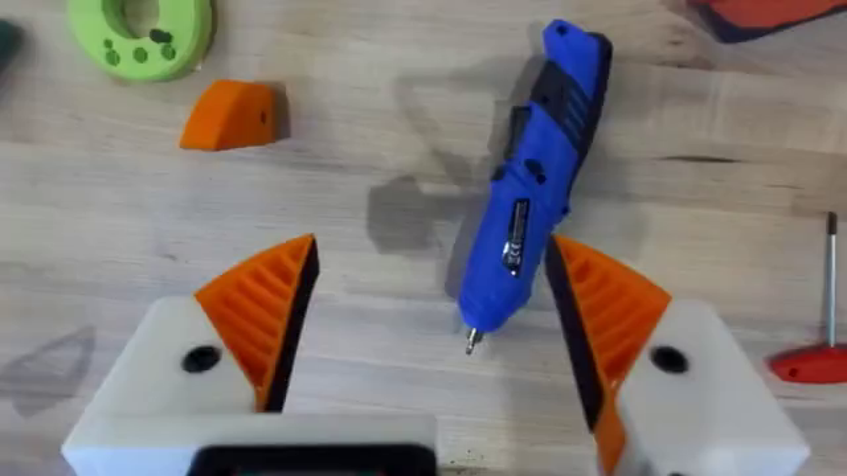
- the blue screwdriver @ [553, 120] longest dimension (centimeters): 21.2
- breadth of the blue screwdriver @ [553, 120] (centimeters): 5.1
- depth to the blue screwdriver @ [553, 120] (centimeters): 29.4
